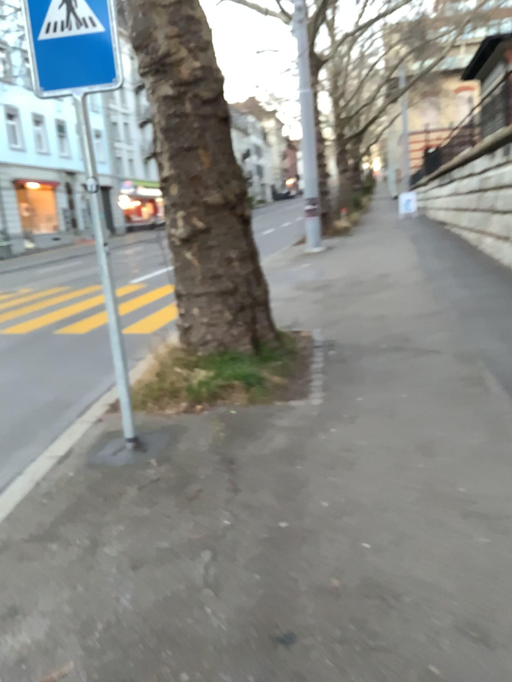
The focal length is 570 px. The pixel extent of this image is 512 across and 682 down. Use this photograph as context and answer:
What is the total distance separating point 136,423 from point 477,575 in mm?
2693

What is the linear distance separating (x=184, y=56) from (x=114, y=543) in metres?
3.75

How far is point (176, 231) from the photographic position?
4.90 metres

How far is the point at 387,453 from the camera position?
10.9 feet

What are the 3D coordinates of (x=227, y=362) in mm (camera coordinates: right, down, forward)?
(-225, 230, 4590)

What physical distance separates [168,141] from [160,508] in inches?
119

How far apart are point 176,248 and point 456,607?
3.64 metres

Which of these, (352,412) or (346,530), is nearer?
(346,530)

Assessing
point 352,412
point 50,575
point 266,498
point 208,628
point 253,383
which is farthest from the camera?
point 253,383

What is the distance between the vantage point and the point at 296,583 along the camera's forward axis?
2.31 metres

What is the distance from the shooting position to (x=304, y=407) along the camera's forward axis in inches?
166

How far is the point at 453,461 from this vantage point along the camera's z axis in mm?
3102

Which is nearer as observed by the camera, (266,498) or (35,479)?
(266,498)

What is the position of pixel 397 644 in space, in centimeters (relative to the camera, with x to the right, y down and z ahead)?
(48, 105, 193)

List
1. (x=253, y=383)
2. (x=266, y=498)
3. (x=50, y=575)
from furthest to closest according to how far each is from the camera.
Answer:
(x=253, y=383)
(x=266, y=498)
(x=50, y=575)

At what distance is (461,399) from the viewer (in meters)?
3.91

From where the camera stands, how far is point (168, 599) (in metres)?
2.32

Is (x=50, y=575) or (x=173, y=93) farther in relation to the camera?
(x=173, y=93)

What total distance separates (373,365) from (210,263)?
1636 mm

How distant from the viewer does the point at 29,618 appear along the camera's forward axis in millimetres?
2324

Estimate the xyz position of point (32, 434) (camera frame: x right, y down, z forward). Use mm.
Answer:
(-1779, 805, 4586)

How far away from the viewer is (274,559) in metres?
2.47

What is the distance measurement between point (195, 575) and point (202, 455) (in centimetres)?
119
